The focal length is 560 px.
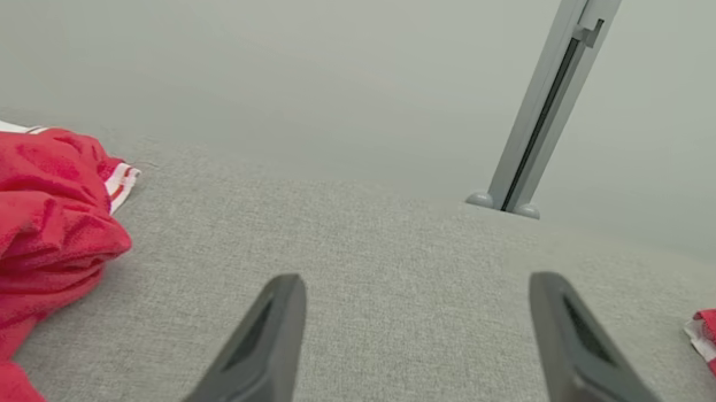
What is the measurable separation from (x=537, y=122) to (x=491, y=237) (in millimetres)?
390

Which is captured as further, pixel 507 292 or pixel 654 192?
pixel 654 192

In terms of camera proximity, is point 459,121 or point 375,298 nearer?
point 375,298

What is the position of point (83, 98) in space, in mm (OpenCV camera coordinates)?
(-336, -126, 752)

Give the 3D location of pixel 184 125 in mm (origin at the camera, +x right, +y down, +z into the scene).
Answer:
(-217, -95, 760)

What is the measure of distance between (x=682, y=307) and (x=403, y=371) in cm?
23.4

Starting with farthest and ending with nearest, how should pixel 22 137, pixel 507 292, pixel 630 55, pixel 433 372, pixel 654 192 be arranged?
pixel 654 192 > pixel 630 55 > pixel 507 292 > pixel 22 137 > pixel 433 372

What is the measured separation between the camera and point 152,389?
21.9 cm

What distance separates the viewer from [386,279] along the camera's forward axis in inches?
12.41

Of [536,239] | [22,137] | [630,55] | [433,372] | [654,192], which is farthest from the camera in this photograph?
[654,192]

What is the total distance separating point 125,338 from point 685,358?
0.299m

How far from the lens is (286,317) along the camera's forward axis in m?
0.092

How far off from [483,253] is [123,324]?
8.76 inches

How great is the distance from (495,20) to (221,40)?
0.328 m

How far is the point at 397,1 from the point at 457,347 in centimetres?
50.6

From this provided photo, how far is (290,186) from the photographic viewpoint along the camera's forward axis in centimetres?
40.5

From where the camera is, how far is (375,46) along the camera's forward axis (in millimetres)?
703

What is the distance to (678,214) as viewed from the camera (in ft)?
2.563

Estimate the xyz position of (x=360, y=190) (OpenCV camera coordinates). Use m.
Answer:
(0.003, -0.008, 0.431)

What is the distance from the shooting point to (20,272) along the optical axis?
217 mm

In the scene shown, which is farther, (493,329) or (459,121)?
(459,121)

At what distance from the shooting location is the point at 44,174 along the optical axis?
0.875 feet

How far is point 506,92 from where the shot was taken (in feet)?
2.362
